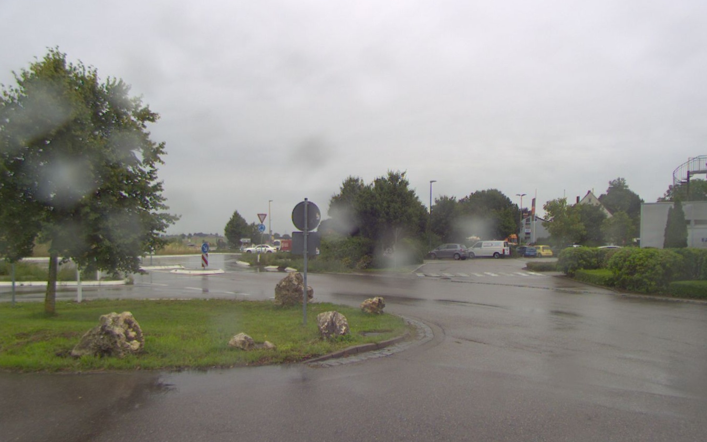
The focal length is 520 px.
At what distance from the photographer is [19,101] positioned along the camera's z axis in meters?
9.49

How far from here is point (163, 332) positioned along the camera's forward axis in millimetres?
7887

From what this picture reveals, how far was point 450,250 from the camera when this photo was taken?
2045 inches

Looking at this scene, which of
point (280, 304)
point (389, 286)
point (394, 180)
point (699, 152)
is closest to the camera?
point (280, 304)

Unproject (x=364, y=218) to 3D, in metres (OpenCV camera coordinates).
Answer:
(0.69, -0.12, 35.28)

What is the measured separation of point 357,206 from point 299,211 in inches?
951

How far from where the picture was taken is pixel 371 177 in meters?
37.2

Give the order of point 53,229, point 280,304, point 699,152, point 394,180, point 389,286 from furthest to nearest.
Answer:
point 699,152 > point 394,180 > point 389,286 > point 280,304 > point 53,229

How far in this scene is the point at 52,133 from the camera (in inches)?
405

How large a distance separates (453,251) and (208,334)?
4529 cm

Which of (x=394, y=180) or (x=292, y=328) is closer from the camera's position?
(x=292, y=328)

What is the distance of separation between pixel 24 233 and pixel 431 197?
5361 cm

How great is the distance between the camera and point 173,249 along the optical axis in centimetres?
5060

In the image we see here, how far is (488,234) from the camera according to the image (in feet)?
217

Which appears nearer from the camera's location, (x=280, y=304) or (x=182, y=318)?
(x=182, y=318)

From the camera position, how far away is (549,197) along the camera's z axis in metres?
32.2

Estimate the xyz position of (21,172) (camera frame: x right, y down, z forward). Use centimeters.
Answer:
(-680, -96, 1024)

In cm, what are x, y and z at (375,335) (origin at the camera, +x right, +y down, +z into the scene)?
(34, 171, 798)

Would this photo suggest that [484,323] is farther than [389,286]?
No

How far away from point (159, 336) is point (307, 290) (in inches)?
272

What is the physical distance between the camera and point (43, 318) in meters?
9.11

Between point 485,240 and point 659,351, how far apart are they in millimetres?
53107

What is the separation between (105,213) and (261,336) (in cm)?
600
